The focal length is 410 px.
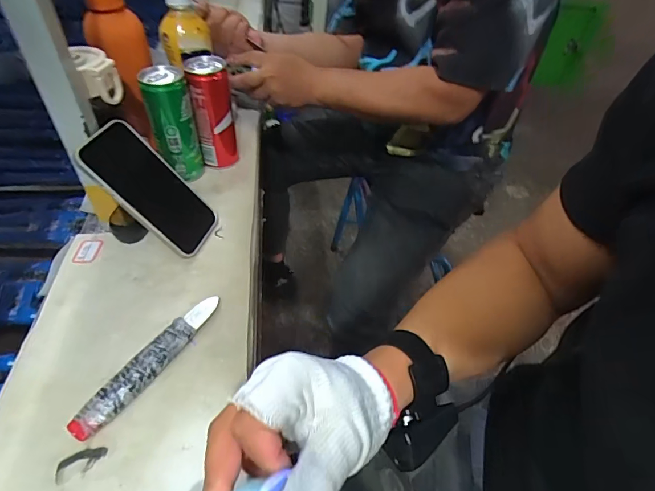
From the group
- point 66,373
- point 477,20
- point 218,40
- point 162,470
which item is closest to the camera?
point 162,470

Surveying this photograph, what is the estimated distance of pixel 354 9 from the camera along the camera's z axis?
30.54 inches

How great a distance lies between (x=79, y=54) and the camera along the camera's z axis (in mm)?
449

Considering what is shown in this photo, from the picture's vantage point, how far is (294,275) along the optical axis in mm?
1299

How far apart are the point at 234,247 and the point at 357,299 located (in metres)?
0.276

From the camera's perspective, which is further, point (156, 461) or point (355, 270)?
point (355, 270)

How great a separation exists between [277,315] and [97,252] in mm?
818

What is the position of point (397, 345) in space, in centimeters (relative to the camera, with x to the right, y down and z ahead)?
(5.7, 8.2, 33.7)

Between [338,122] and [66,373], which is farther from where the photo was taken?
[338,122]

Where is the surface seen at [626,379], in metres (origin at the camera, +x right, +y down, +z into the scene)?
(0.161, 0.072, 0.223)

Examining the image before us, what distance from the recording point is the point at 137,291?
1.484ft

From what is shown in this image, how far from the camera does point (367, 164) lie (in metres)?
0.925

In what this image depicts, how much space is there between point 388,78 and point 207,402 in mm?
539

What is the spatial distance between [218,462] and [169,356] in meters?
0.184

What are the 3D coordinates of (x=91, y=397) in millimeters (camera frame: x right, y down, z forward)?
(-213, 137, 373)

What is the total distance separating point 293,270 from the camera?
4.250 ft

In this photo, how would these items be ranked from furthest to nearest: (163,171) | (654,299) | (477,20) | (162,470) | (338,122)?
1. (338,122)
2. (477,20)
3. (163,171)
4. (162,470)
5. (654,299)

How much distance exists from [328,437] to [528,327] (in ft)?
0.713

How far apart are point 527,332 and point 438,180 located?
456mm

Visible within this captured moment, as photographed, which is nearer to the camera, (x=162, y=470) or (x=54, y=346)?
(x=162, y=470)

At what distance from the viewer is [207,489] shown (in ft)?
0.743

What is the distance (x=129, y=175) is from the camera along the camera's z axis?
45.6cm

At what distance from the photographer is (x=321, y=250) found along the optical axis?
1.479 m
